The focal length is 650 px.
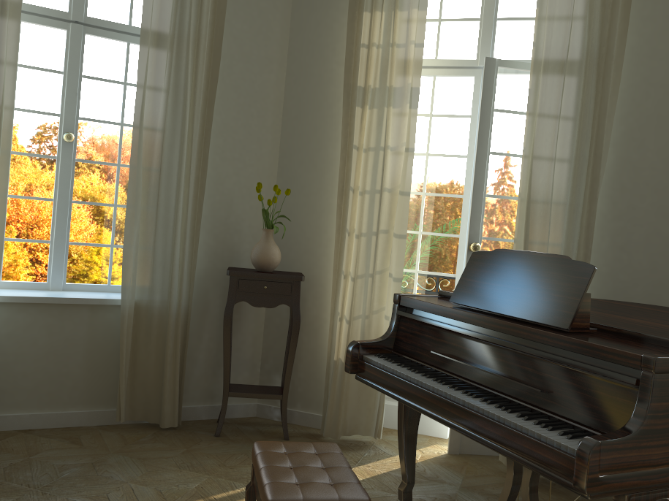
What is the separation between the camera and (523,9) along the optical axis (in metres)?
4.57

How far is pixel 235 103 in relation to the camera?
4.63m

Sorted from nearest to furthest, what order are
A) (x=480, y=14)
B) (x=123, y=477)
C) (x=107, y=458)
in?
(x=123, y=477) < (x=107, y=458) < (x=480, y=14)

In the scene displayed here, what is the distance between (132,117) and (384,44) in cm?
186

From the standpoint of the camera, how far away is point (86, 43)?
4.44 metres

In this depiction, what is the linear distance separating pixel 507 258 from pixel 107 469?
2.48 metres

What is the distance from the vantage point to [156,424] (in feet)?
14.7

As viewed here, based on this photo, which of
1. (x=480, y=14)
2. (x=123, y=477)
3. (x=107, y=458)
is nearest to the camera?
(x=123, y=477)

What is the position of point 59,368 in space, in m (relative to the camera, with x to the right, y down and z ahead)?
(-1.79, 0.77, 4.22)

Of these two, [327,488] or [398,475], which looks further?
[398,475]

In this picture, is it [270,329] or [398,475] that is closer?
[398,475]

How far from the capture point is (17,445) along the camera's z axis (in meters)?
3.87

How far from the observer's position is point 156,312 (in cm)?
432

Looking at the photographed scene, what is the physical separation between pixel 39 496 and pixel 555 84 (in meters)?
3.73

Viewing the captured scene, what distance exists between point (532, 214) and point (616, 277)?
0.69m

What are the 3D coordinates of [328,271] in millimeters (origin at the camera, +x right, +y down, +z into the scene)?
(-43, 151, 4696)

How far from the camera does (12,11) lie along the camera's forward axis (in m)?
3.80

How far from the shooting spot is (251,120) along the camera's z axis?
4.69 meters

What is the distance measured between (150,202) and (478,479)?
2.73 meters

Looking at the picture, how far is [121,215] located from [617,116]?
3413 millimetres

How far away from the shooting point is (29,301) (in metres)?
4.07

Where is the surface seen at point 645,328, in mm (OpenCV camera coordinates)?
(1209, 302, 2532)

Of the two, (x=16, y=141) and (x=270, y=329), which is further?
(x=270, y=329)
